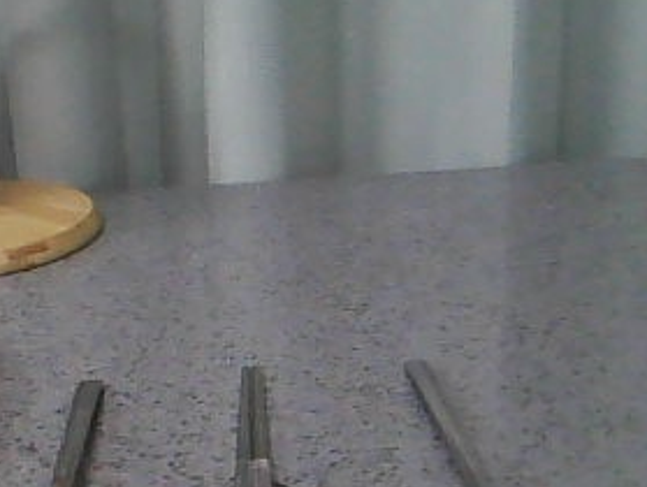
How far does the spot at 425,376 lie from the point of view of this shot? Use a full sentence.
Answer: The camera depth at the spot at 425,376 is 16.2 in.
Going by depth from the camera, is the spot at 532,376 the nearer one relative to the spot at 515,56?
Answer: Yes.
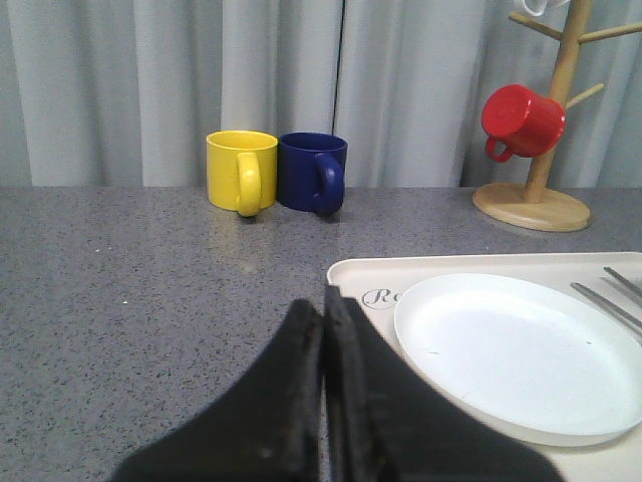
How far does the spot at 454,308 lie from the point of view of this shot? Use a full sentence.
Answer: The camera depth at the spot at 454,308 is 17.3 in.
Going by depth from the camera, is the spot at 358,402 the nearer one relative to the spot at 167,68?
Answer: Yes.
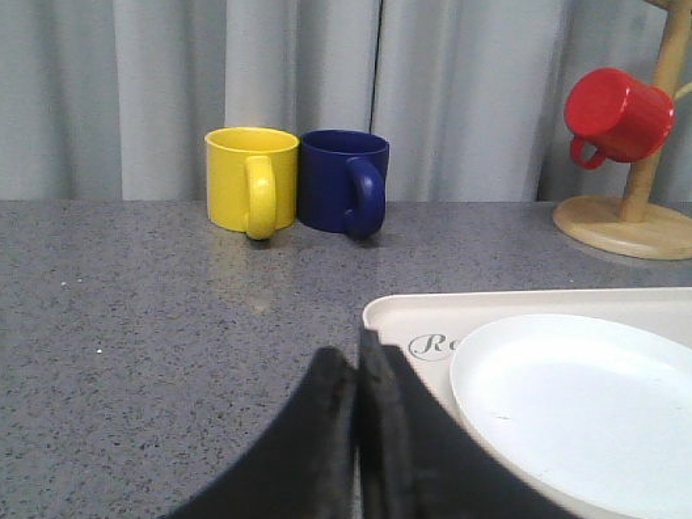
How far does the spot at 544,385 lie from the point of view of this shot? Use a full sentence.
Answer: The camera depth at the spot at 544,385 is 16.3 in.
Going by depth from the camera, is the spot at 270,203 the nearer one relative to the spot at 155,163?
Answer: Yes.
